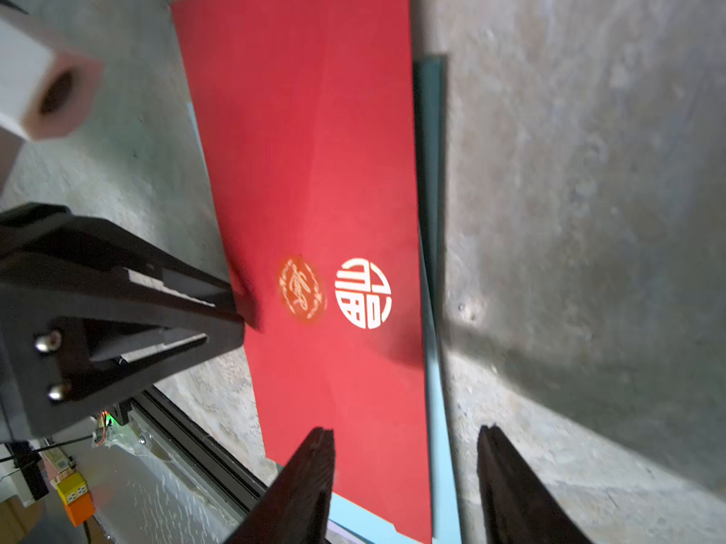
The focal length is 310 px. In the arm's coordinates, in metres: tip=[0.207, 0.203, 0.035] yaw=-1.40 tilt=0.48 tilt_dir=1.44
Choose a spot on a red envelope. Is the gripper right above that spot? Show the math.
Red envelope: pixel (299, 70)
Where the gripper would land: (438, 378)
Error right in the picture ≈ -0.055 m
Error up in the picture ≈ 0.105 m
Picture right, in the arm's axes = (cos(yaw), sin(yaw)) = (cos(-1.40), sin(-1.40)) = (0.170, -0.985)
Picture up, in the arm's axes = (-sin(yaw), cos(yaw)) = (0.985, 0.170)
Move = error right × picture right + error up × picture up = -0.055 × (0.170, -0.985) + 0.105 × (0.985, 0.170) = (0.094, 0.072) m
New position = tip + move = (0.207, 0.203) + (0.094, 0.072) = (0.301, 0.275) m
Distance to move = √(0.094² + 0.072²) = 0.118 m
Lined up (within 0.02 m)? 0.118 ≥ 0.02, so no
